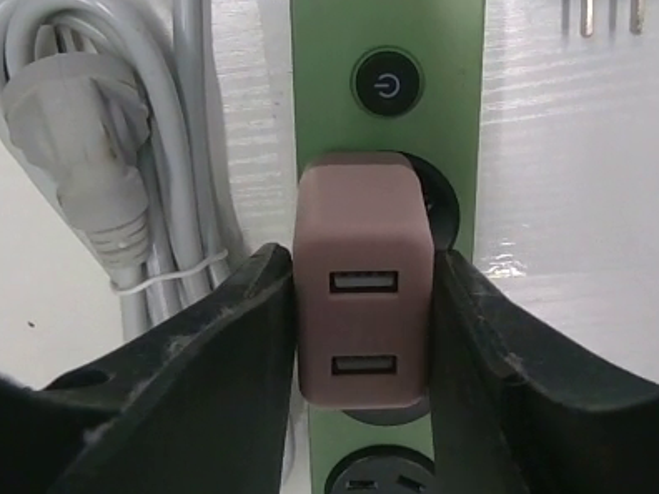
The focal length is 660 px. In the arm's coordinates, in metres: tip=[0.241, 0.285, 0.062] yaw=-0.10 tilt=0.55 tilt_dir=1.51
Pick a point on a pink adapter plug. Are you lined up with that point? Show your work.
Pink adapter plug: at (363, 235)
Where the gripper would land: (360, 254)
Error right in the image: about 0.002 m
Error up in the image: about 0.017 m
Image right, in the arm's axes = (cos(yaw), sin(yaw)) = (cos(-0.10), sin(-0.10)) = (0.995, -0.100)
Image up, in the arm's axes = (-sin(yaw), cos(yaw)) = (0.100, 0.995)
Move = error right * image right + error up * image up = 0.002 * (0.995, -0.100) + 0.017 * (0.100, 0.995) = (0.004, 0.017) m
New position = tip + move = (0.241, 0.285) + (0.004, 0.017) = (0.245, 0.302) m
Length of the move = sqrt(0.004^2 + 0.017^2) = 0.017 m
Lined up (within 0.02 m)? 0.017 < 0.02, so yes
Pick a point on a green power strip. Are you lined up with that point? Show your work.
Green power strip: at (385, 20)
Where the gripper would land: (360, 254)
Error right in the image: about 0.005 m
Error up in the image: about 0.050 m
Image right, in the arm's axes = (cos(yaw), sin(yaw)) = (cos(-0.10), sin(-0.10)) = (0.995, -0.100)
Image up, in the arm's axes = (-sin(yaw), cos(yaw)) = (0.100, 0.995)
Move = error right * image right + error up * image up = 0.005 * (0.995, -0.100) + 0.050 * (0.100, 0.995) = (0.010, 0.049) m
New position = tip + move = (0.241, 0.285) + (0.010, 0.049) = (0.251, 0.334) m
Length of the move = sqrt(0.010^2 + 0.049^2) = 0.050 m
Lined up (within 0.02 m)? 0.050 >= 0.02, so no
